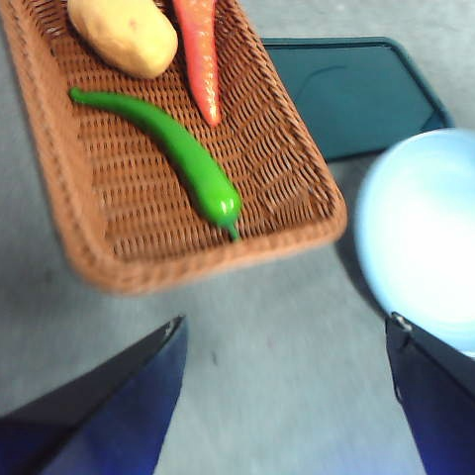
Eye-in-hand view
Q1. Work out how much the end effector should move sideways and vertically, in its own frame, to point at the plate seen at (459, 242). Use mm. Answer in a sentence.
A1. Move the gripper 170 mm right and 89 mm down.

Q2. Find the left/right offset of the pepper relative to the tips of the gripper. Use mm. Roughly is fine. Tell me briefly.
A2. 85 mm left, approximately.

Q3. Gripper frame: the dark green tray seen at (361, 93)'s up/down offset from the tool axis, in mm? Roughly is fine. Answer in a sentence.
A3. I'd say 47 mm up.

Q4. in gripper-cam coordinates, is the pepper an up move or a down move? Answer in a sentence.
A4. The answer is up.

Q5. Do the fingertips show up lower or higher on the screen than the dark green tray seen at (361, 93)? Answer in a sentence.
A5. The fingertips are lower in the 2D image.

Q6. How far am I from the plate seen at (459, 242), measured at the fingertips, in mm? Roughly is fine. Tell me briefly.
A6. approx 358 mm

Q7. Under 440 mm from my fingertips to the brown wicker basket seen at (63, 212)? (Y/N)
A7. Y.

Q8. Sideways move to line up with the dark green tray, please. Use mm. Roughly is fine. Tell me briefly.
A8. Approximately 82 mm right.

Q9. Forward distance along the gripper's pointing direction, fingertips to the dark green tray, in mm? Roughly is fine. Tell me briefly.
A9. Roughly 415 mm ahead of the tips.

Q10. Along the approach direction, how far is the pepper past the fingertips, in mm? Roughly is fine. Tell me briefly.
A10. 222 mm in the pointing direction.

